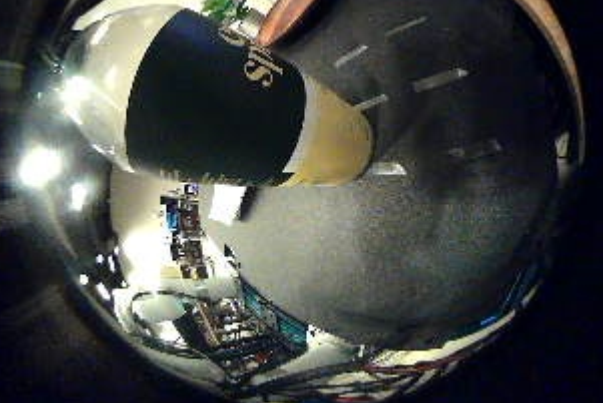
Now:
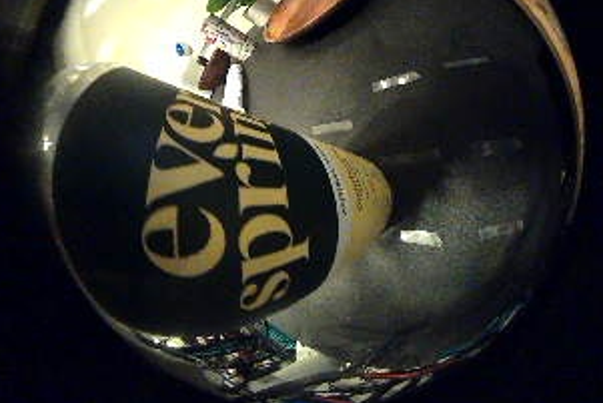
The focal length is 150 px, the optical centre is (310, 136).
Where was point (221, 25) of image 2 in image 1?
hidden
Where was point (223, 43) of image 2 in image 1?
hidden
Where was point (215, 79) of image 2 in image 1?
hidden
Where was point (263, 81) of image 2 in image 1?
hidden
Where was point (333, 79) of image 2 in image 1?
[312, 65]
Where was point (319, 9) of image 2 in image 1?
[297, 11]
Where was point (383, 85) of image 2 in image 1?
[348, 59]
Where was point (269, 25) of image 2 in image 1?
[260, 33]
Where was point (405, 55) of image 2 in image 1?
[363, 33]
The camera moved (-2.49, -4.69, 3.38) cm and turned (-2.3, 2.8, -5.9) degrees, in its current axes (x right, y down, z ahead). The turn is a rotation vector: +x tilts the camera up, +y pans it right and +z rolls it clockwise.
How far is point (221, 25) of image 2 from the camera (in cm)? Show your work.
Match in image 1: hidden, so can't triangulate
Depth by eye ≈ 32.7 cm
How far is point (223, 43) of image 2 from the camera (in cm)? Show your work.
Match in image 1: hidden, so can't triangulate
Depth by eye ≈ 36.1 cm
